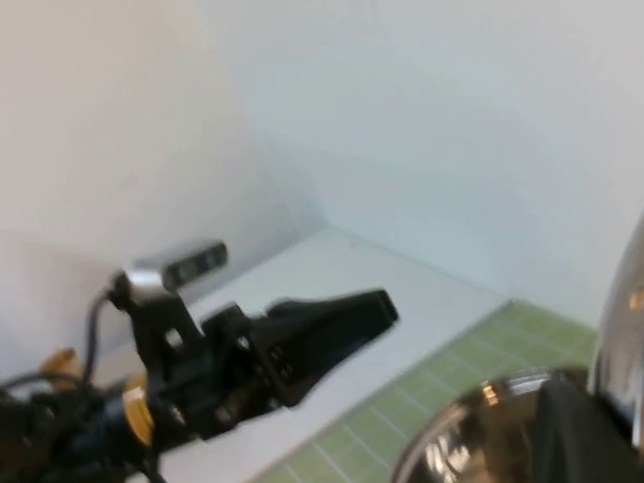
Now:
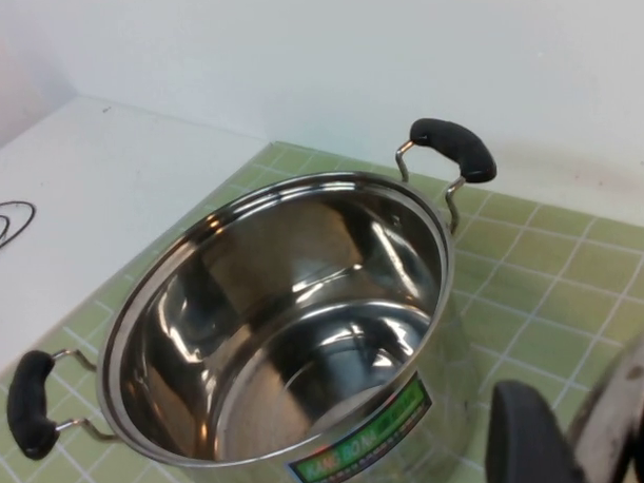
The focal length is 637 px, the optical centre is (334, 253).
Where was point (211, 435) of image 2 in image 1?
out of view
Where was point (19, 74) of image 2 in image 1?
[282, 202]
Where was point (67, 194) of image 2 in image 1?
hidden
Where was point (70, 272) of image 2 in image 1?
[319, 394]
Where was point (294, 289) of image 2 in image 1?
hidden
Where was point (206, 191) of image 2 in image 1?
[445, 338]
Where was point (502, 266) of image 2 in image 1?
out of view
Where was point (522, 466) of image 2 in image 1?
on the gripper
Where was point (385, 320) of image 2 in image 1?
out of view
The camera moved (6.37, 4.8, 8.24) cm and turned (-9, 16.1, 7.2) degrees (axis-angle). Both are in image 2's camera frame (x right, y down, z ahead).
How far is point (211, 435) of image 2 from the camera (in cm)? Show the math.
Same point in image 1: out of view, so can't triangulate
Depth ≈ 47.4 cm
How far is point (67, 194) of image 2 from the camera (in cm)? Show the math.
Same point in image 1: hidden, so can't triangulate
Depth ≈ 87.8 cm
